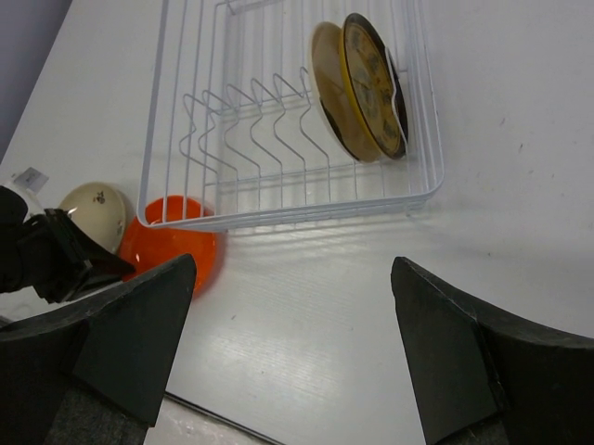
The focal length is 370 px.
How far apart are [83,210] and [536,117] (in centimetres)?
62.2

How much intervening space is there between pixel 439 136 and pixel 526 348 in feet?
1.283

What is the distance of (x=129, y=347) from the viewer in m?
0.096

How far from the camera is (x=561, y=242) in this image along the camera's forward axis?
352 millimetres

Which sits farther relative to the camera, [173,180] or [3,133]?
[3,133]

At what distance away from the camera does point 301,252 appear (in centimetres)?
43.4

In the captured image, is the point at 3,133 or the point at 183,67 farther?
the point at 3,133

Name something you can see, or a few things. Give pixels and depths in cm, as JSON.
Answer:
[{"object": "yellow plate", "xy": [371, 83], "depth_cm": 36.4}]

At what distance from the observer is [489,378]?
6.9 centimetres

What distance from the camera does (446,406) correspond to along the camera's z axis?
91mm

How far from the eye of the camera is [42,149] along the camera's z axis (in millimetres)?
635

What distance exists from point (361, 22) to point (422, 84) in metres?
0.117

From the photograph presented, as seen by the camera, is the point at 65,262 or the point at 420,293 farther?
the point at 65,262

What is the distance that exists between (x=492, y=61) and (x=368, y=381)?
0.385m

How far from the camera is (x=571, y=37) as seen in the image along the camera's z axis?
39.8 cm

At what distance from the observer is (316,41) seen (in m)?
0.332

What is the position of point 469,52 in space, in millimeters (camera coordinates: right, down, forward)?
(196, -201, 431)

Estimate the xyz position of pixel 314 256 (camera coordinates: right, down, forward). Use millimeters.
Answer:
(11, 42, 428)
